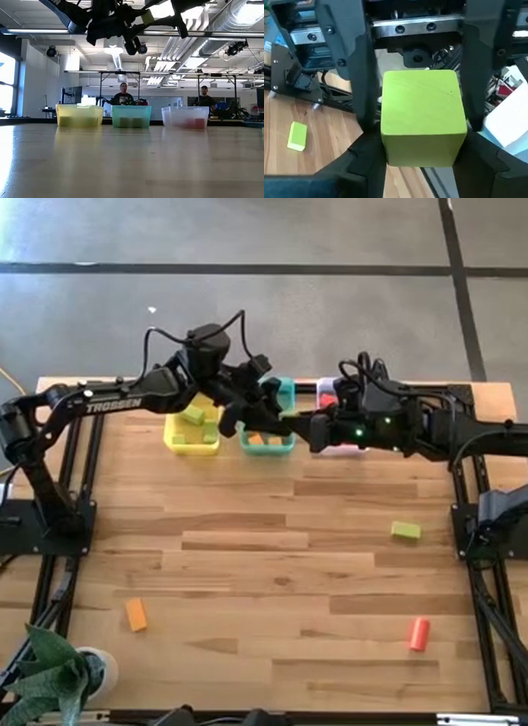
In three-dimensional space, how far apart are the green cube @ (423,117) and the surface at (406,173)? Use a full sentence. Taking depth into account, the green cube @ (423,117) and the surface at (406,173) are 555 mm apart.
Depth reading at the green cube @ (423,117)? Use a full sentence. The z-distance from the camera to the green cube @ (423,117) is 83 mm.
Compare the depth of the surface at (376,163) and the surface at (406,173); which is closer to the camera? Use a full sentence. Weighing the surface at (376,163) against the surface at (406,173) for camera distance, the nearer is the surface at (376,163).
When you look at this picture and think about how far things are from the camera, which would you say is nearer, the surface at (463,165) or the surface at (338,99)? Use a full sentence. Weighing the surface at (463,165) against the surface at (338,99) for camera distance, the nearer is the surface at (463,165).
